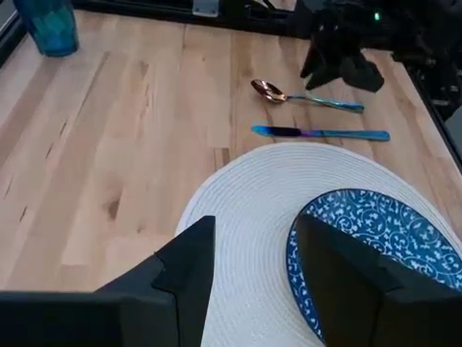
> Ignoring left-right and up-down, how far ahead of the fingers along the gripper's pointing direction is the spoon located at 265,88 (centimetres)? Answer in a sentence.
The remaining forward travel before the fingers are even with the spoon located at 265,88 is 43.1 cm.
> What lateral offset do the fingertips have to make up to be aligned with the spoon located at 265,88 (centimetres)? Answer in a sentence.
With respect to the gripper tips, the lateral displacement of the spoon located at 265,88 is 4.5 cm right.
